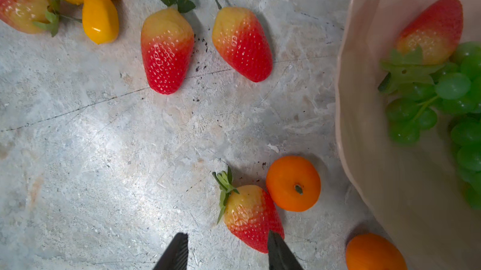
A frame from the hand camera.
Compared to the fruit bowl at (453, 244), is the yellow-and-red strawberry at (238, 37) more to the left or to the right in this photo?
left
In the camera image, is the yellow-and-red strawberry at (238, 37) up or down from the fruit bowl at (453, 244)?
up
